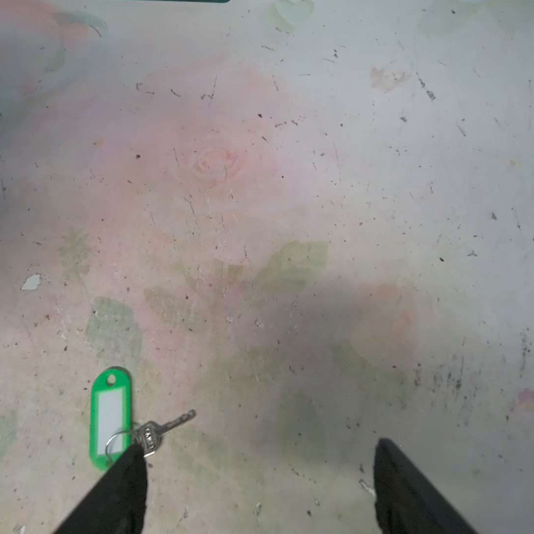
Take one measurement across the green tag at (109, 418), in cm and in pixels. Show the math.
Real size ≈ 2.3 cm
Edges: (90, 418), (131, 419)
Apparent size = √((131 - 90)² + (419 - 418)²) = 41 px
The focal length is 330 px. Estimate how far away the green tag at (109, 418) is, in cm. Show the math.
Depth = focal length · real size / apparent size = 330 · 2.3 / 41 = 18.5 cm
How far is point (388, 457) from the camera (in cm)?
8.5
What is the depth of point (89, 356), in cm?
19.7
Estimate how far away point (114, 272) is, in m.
0.214
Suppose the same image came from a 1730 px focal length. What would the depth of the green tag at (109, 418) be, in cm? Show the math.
Depth = focal length · real size / apparent size = 1730 · 2.3 / 41 = 97.0 cm
